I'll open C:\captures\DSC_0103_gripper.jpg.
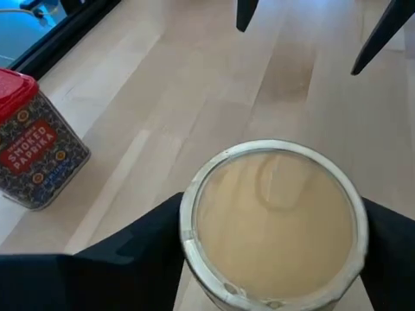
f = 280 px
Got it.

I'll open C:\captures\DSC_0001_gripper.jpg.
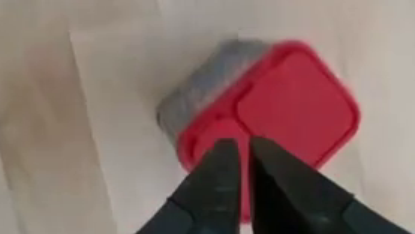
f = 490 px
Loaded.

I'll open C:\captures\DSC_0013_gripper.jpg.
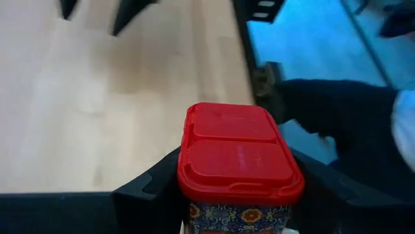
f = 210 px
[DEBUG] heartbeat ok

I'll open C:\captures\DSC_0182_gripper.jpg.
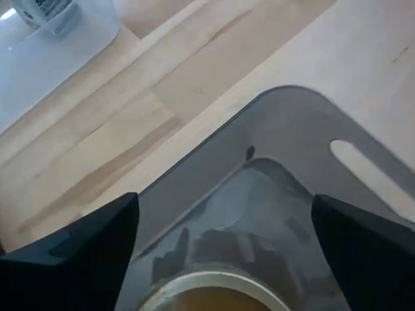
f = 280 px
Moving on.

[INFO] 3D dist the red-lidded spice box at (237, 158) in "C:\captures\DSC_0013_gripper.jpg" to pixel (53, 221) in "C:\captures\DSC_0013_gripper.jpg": 6cm
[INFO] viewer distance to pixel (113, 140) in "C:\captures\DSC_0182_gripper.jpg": 23cm
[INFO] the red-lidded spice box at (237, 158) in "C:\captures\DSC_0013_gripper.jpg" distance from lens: 8cm
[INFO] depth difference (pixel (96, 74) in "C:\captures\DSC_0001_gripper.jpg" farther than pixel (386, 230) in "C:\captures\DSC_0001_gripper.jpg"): 18cm
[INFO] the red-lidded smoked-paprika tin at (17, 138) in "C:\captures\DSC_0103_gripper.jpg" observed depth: 19cm
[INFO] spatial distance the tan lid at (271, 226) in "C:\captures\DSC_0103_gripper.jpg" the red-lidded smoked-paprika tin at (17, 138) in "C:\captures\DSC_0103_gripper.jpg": 19cm
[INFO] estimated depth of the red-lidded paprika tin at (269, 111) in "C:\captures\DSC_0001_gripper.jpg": 18cm
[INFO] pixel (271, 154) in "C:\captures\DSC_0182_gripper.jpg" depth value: 22cm
